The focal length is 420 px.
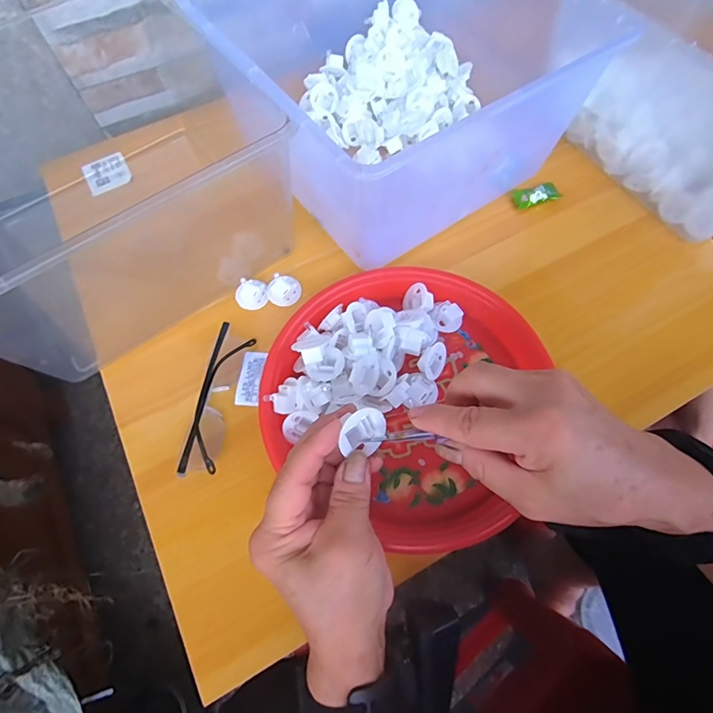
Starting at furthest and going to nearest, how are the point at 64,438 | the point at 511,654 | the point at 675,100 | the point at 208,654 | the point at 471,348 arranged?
the point at 64,438 > the point at 511,654 > the point at 675,100 > the point at 471,348 > the point at 208,654

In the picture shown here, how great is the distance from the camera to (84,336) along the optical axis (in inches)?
16.19

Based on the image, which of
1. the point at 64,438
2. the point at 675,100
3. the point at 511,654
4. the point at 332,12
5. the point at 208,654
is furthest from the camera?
the point at 64,438

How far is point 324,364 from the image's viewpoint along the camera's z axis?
1.148 feet

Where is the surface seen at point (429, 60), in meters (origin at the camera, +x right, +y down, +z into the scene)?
(0.083, -0.333, 0.477)

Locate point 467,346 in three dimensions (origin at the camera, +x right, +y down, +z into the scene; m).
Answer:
(0.102, -0.009, 0.383)

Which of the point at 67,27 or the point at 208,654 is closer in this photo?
the point at 208,654

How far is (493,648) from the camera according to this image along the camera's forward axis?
2.304 ft

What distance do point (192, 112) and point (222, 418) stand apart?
1.281 feet

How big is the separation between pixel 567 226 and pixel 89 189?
57.3 centimetres

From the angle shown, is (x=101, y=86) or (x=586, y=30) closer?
(x=586, y=30)

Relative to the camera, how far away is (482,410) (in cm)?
21.8

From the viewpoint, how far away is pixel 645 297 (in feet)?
1.65

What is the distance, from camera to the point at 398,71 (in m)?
0.48

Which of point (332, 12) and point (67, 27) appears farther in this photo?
point (332, 12)

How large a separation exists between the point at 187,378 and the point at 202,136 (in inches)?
13.04

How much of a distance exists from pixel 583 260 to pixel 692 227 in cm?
12.1

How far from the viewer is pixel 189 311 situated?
418mm

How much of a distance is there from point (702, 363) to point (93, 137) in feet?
2.71

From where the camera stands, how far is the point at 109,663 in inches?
23.05

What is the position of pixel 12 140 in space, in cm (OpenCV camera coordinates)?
(-43.1, -26.9, 52.8)

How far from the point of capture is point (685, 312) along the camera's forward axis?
1.572 ft

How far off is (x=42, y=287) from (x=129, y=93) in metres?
0.30
